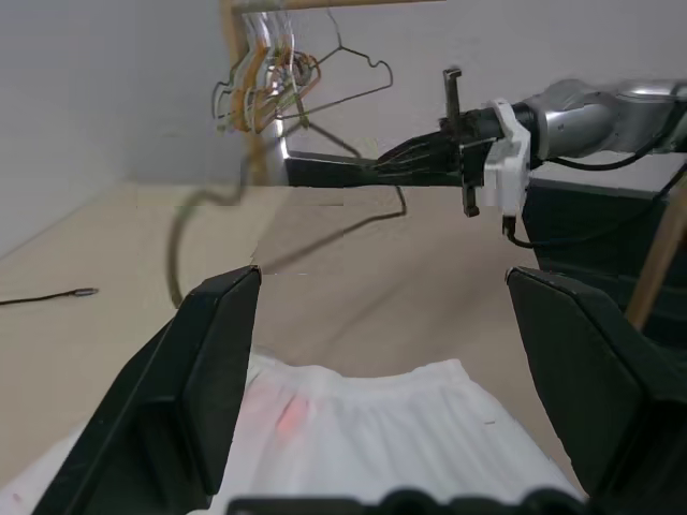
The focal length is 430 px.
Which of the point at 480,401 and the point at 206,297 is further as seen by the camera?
the point at 480,401

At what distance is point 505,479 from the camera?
319 millimetres

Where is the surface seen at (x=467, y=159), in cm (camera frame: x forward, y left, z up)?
(33.7, -9.8, 7.7)

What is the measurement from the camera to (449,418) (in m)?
0.367

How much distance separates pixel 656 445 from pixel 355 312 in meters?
0.440

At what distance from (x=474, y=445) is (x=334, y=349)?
0.169 m

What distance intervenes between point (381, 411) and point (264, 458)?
0.348ft

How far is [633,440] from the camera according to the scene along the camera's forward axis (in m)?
0.064

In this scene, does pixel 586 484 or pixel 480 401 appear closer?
pixel 586 484

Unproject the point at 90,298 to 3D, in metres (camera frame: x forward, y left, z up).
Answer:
(0.561, 0.335, -0.057)

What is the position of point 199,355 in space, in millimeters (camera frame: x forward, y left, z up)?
(66, 22, -15)

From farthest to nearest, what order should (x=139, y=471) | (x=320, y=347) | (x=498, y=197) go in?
(x=320, y=347) → (x=498, y=197) → (x=139, y=471)

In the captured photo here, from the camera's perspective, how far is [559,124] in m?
0.341

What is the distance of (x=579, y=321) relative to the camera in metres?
0.076

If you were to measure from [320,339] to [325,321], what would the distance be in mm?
30

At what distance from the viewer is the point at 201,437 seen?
0.216 feet

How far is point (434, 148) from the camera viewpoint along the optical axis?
0.348 metres

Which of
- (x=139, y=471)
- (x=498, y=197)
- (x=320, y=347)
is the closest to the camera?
(x=139, y=471)

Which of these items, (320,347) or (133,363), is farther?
(320,347)

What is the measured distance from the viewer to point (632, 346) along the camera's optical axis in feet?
0.219

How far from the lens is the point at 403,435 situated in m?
0.354

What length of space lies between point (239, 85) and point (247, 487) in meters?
0.701
